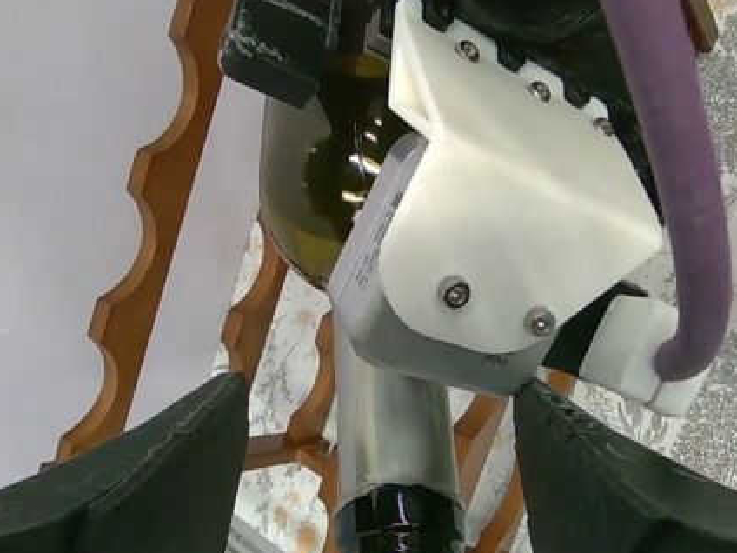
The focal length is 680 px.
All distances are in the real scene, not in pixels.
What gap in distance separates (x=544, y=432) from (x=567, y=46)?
0.089m

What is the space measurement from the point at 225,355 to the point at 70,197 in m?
0.251

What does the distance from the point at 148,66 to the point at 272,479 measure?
0.403 m

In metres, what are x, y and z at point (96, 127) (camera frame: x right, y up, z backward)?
(-0.221, 0.120, -0.561)

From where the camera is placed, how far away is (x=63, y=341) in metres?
0.593

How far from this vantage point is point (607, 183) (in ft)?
0.413

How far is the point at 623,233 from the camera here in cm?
11.9

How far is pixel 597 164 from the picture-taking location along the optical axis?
131 mm

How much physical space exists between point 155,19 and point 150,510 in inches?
22.06

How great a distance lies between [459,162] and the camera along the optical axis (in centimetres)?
10.9

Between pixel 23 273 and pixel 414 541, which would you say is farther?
pixel 23 273

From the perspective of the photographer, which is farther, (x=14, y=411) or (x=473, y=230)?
(x=14, y=411)

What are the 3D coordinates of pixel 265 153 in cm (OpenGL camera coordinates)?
(-3.1, 3.7, -20.6)

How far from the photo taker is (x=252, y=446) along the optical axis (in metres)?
0.577

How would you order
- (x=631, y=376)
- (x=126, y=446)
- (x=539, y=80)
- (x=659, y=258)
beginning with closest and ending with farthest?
(x=126, y=446) → (x=631, y=376) → (x=539, y=80) → (x=659, y=258)

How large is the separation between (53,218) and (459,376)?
1.670ft

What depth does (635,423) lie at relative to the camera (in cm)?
47.8

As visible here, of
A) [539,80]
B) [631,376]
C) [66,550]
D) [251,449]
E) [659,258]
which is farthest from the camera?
[251,449]

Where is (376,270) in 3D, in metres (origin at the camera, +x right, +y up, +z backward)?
(0.001, 0.001, -0.121)

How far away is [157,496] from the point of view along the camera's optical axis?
0.091 metres

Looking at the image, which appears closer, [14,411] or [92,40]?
[92,40]

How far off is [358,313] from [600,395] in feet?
1.370

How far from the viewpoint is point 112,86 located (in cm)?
56.0
